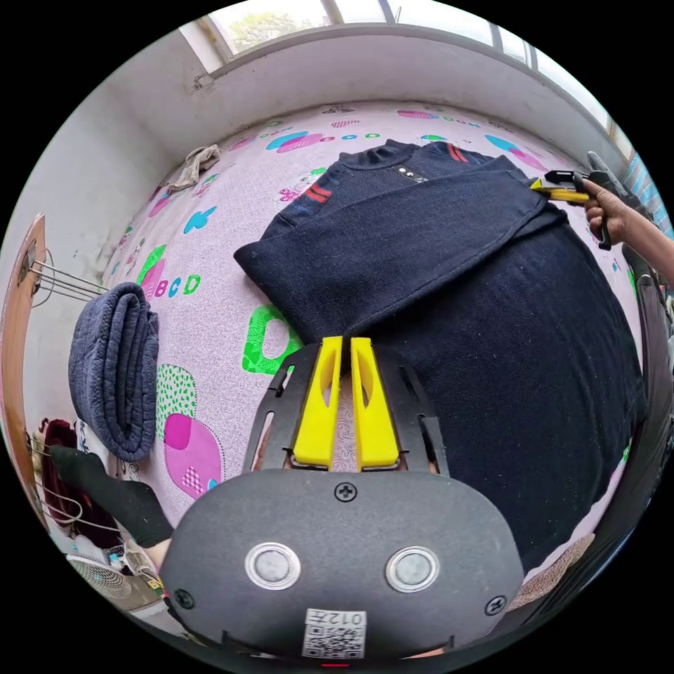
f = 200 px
1. From this vantage point, how far off is the spot at (331, 305)?
[A] 640 mm
[B] 218 mm
[C] 373 mm
[D] 127 mm
B
2. Estimate depth: the spot at (447, 314).
[A] 123 mm
[B] 190 mm
B
3. What's the depth to the spot at (179, 243)?
[A] 206 mm
[B] 586 mm
[C] 348 mm
C
4. Checking: how far is the spot at (311, 273) from the spot at (452, 345)?
[A] 179 mm
[B] 116 mm
A
5. More than 140 mm between the camera and the spot at (472, 285)?
[A] Yes
[B] No
A
6. distance the spot at (179, 243) and the spot at (227, 363)
[A] 3587 mm
[B] 803 mm
[C] 380 mm
[D] 1698 mm
C
7. Which object has the greater depth, the spot at (227, 363) or the spot at (452, 345)?
[A] the spot at (227, 363)
[B] the spot at (452, 345)
A
8. depth from camera for the spot at (311, 273)
[A] 118 mm
[B] 229 mm
B
